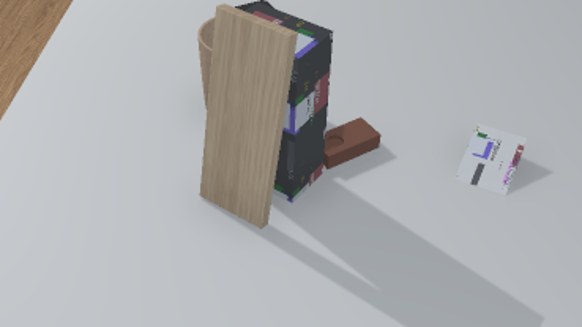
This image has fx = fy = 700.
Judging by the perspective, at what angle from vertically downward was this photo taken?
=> approximately 48 deg
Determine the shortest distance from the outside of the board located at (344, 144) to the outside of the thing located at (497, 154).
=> approximately 7.9 cm
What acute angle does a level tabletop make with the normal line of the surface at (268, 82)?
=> approximately 12 deg
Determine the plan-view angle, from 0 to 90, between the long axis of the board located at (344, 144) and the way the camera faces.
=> approximately 56 deg
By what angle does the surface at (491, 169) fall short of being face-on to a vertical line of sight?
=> approximately 21 deg
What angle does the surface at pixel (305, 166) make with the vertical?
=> approximately 0 deg
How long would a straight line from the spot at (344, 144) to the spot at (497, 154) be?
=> approximately 14.6 cm
